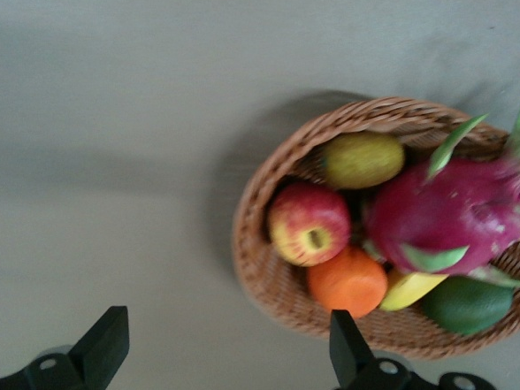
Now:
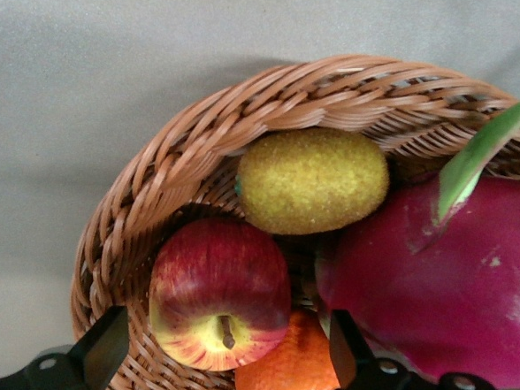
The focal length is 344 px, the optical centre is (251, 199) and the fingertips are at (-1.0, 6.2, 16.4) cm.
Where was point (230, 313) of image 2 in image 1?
[320, 228]
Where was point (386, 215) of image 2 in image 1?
[403, 177]
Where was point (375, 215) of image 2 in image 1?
[397, 177]
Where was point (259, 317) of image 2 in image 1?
[335, 231]
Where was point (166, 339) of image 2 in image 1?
[286, 242]
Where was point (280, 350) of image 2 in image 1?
[341, 257]
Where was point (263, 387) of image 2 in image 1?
[332, 276]
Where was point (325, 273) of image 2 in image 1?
[369, 211]
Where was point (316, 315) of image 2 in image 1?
[359, 242]
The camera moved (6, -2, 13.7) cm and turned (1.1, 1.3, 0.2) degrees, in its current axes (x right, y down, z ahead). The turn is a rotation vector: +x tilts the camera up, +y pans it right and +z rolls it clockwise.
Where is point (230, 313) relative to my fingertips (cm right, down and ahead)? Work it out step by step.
In image 1: (320, 228)
Lens distortion: small
With the camera's turn undone = (320, 228) rotated by (-1.1, -1.3, -0.2) degrees = (312, 234)
Shift in x = 312 - 230 = 82 px
Pixels from centre = 312 - 251 = 61 px
Depth = (focal length × move right - pixels from centre × move ahead) / shift = (344 × 6 - 61 × 13.7) / 82 = (2064 - 835.7) / 82 = 1228.3 / 82 = 15.0 cm
Right of the camera = (x - centre x) × depth / focal length = (230 - 251) × 15.0 / 344 = -0.9 cm
Down from the camera = (y - centre y) × depth / focal length = (313 - 199) × 15.0 / 344 = 5.0 cm
Offset = (right, down, depth) - fingertips = (-0.9, 5.0, 15.0) - (-1.0, 6.2, 16.4) = (0.1, -1.2, -1.4) cm
Between the fingers? maybe
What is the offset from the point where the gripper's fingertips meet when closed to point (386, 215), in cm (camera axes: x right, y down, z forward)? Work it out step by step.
In image 1: (403, 177)
Lens distortion: small
With the camera's turn undone = (403, 177) rotated by (-1.1, -1.3, -0.2) degrees = (394, 183)
Shift in y = 183 - 215 = -32 px
Pixels from centre = 183 - 199 = -16 px
Depth = (focal length × move down - pixels from centre × move ahead) / shift = (344 × (-2) - (-16) × 13.7) / (-32) = (-688 - (-219.2)) / (-32) = -468.8 / (-32) = 14.7 cm
Right of the camera = (x - centre x) × depth / focal length = (386 - 251) × 14.7 / 344 = 5.8 cm
Down from the camera = (y - centre y) × depth / focal length = (215 - 199) × 14.7 / 344 = 0.7 cm
Offset = (right, down, depth) - fingertips = (5.8, 0.7, 14.7) - (-1.0, 6.2, 16.4) = (6.8, -5.5, -1.7) cm
Between the fingers? no
